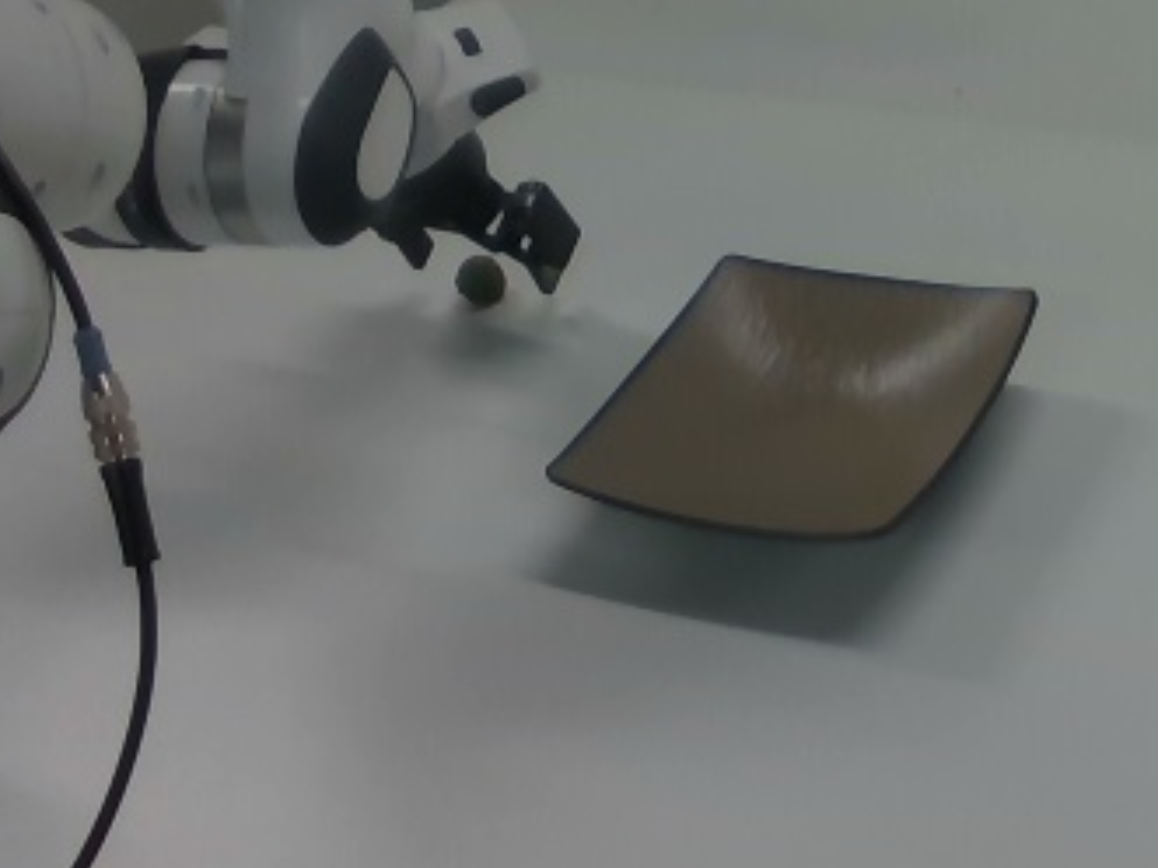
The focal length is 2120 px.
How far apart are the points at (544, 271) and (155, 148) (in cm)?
31.6
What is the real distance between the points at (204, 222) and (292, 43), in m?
0.10
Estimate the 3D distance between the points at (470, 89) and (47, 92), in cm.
38.9
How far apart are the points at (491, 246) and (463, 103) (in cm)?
13.2
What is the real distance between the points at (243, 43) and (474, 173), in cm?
21.4
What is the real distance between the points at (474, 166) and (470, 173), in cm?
0.5
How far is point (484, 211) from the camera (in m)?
1.26
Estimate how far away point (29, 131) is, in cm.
79.3
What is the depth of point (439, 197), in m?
1.23
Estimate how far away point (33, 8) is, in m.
0.81
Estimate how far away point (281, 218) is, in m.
1.05
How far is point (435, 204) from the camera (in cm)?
123.0
